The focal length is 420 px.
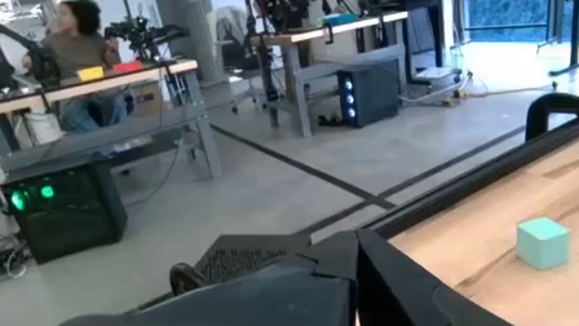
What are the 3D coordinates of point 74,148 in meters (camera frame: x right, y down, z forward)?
(-1.252, -0.084, 2.510)

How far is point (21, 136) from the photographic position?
2.628 meters

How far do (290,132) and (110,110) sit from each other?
4.680ft

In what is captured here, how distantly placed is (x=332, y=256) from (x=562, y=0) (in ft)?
15.918

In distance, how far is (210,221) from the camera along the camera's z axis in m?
2.404

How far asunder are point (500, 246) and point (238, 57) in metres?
4.187

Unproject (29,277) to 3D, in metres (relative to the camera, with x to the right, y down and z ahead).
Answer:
(-1.374, 0.606, 2.258)

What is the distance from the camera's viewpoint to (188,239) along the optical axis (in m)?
2.267

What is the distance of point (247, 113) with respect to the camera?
180.43 inches

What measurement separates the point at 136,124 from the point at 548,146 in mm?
2555

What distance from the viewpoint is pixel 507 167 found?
515 millimetres

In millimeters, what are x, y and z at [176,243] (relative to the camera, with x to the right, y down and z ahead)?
(-602, 434, 2265)

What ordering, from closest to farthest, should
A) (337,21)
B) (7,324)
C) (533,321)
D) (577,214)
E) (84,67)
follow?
(533,321), (577,214), (7,324), (84,67), (337,21)

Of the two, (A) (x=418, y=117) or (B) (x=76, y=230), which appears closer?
(B) (x=76, y=230)

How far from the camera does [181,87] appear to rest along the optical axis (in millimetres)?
2950

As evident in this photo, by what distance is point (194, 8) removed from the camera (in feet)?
14.665

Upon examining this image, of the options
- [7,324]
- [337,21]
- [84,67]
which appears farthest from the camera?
[337,21]

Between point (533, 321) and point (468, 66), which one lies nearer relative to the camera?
point (533, 321)

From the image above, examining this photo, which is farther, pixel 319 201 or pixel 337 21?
pixel 337 21

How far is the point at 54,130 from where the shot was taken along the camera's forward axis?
2721mm

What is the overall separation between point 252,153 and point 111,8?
2112 mm

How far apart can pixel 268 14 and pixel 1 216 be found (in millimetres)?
2435

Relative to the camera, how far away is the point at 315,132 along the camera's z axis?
3.502 metres
